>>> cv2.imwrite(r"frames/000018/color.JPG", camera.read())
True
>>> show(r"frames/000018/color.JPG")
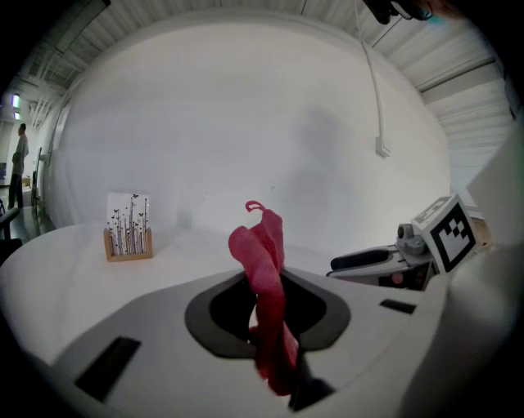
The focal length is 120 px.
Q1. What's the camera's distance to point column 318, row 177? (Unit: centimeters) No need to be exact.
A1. Approximately 46 cm.

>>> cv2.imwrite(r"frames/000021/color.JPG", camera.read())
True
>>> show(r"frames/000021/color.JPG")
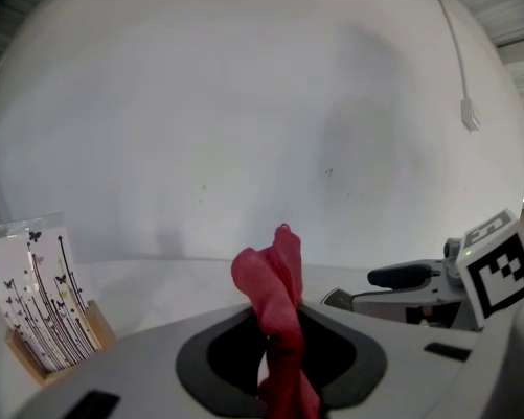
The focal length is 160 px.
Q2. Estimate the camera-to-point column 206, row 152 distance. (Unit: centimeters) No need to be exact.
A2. Approximately 29 cm.

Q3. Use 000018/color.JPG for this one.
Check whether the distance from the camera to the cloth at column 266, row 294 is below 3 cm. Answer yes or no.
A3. No.

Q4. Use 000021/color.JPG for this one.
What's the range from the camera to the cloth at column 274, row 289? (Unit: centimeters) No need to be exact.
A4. Approximately 9 cm.

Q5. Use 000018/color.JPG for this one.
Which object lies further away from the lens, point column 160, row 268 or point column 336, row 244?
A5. Point column 336, row 244.

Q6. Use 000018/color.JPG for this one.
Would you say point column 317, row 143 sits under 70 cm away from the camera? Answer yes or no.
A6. Yes.

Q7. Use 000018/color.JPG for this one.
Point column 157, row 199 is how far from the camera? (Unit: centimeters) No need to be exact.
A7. Approximately 43 cm.

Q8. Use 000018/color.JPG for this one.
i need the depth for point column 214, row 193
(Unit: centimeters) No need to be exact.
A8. Approximately 44 cm.

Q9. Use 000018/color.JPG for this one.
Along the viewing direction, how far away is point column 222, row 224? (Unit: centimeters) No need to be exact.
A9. Approximately 46 cm.

